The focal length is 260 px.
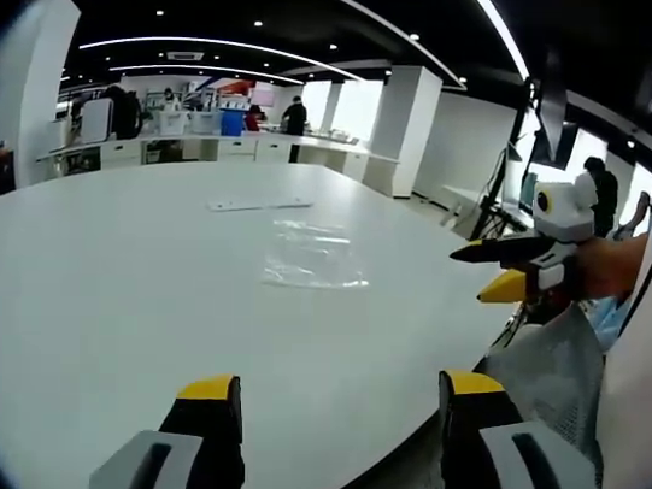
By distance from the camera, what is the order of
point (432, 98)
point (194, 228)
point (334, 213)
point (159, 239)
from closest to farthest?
1. point (159, 239)
2. point (194, 228)
3. point (334, 213)
4. point (432, 98)

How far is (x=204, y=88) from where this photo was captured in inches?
206.57

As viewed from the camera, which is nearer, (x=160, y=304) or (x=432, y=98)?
(x=160, y=304)

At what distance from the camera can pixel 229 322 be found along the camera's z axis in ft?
0.920

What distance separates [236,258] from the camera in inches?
15.92

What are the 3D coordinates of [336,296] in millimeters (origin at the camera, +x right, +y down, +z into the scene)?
(16, 77, 370)

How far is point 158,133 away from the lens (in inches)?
72.21

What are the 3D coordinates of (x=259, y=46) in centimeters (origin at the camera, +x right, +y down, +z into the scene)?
(-138.7, -404.2, 389.2)

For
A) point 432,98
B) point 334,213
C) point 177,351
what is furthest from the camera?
point 432,98

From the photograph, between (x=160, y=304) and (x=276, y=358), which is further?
(x=160, y=304)

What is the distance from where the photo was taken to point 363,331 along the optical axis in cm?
31.4

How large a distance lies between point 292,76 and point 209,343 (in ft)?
24.267

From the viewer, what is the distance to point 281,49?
4.217m

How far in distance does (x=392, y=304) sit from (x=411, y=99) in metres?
4.162

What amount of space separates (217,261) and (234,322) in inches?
5.31

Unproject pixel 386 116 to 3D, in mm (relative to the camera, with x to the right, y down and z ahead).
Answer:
(1007, -2217, 3901)

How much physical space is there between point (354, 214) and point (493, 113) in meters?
4.618

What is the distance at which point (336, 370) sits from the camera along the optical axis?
0.823 feet

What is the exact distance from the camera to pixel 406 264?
0.511 m

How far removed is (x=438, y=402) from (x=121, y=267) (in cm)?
47.6

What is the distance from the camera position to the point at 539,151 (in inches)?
49.86

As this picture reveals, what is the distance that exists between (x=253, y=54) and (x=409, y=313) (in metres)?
6.965

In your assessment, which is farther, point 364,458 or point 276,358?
point 276,358
